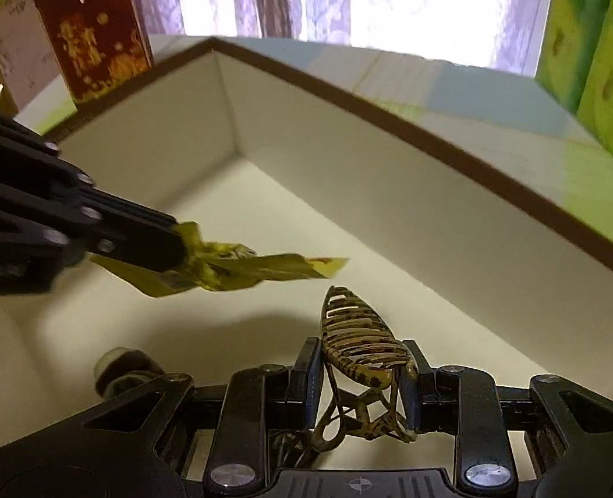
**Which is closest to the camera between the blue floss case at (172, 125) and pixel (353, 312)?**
This photo doesn't show any blue floss case.

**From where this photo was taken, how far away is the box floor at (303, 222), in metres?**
About 0.326 metres.

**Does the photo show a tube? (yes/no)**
No.

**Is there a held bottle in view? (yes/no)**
No.

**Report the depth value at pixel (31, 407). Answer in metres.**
About 0.232 metres.

